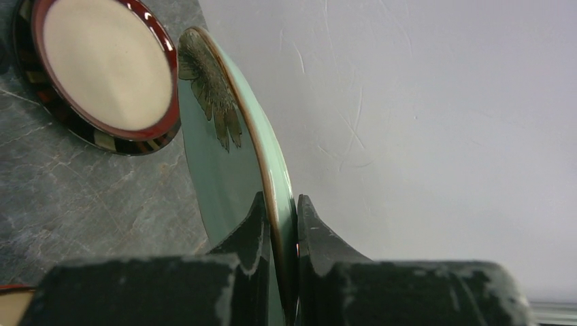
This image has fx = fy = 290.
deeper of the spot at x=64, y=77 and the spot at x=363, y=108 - The spot at x=363, y=108.
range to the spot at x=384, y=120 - 616 mm.
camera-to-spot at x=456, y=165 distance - 608 mm.
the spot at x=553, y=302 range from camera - 663 mm.
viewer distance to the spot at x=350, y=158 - 671 mm.
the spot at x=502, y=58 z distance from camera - 511 mm.
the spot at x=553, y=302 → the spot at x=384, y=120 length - 572 mm.
